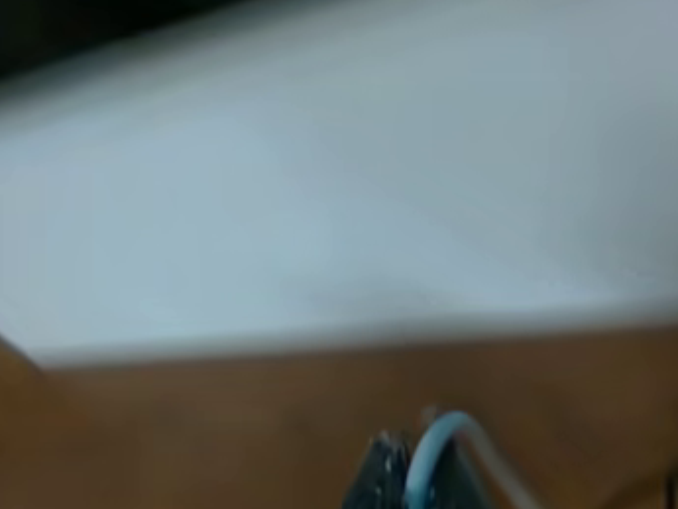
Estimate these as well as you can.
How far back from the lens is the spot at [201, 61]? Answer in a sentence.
The spot at [201, 61] sits 53.5 cm from the camera.

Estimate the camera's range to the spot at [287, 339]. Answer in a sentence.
From where the picture was taken, the spot at [287, 339] is about 79.8 cm away.

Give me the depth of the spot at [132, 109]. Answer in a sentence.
Looking through the camera, the spot at [132, 109] is about 58.4 cm away.

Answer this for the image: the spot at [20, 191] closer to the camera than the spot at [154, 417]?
Yes

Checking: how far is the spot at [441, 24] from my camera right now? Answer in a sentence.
Looking through the camera, the spot at [441, 24] is about 44.3 cm away.

